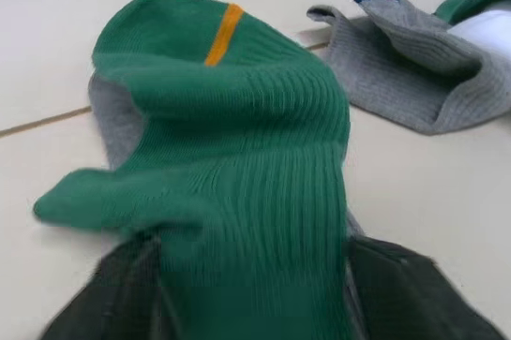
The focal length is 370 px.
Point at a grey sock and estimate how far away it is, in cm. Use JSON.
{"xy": [407, 71], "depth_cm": 17.8}
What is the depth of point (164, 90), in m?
0.109
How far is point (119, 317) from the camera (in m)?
0.062
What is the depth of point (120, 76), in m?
0.119
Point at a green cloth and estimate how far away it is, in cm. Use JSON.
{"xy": [232, 173], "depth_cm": 10.2}
